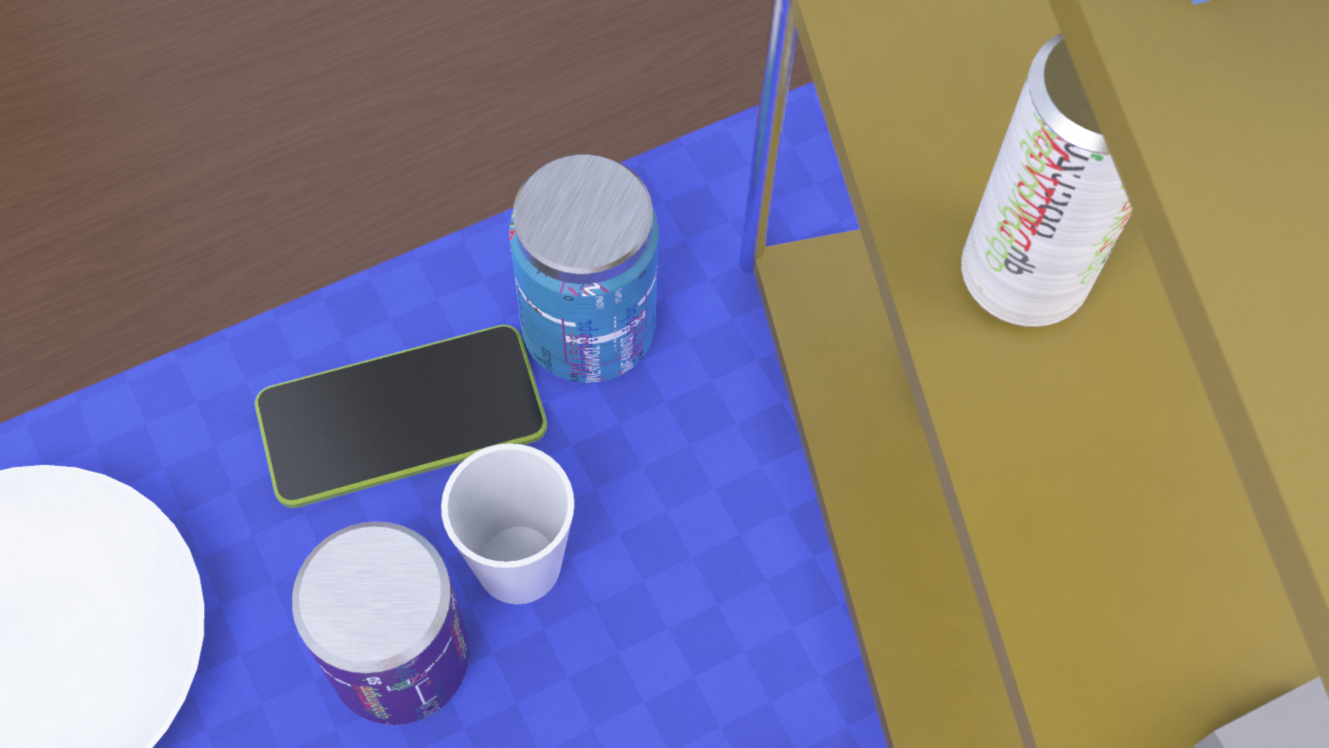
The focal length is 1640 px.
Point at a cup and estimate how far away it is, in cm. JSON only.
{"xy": [510, 519], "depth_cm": 88.5}
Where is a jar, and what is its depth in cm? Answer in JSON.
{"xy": [585, 267], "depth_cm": 82.0}
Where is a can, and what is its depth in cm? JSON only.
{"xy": [383, 622], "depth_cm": 76.0}
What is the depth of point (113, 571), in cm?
87.4
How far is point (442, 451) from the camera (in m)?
0.907
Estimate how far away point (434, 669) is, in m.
0.792
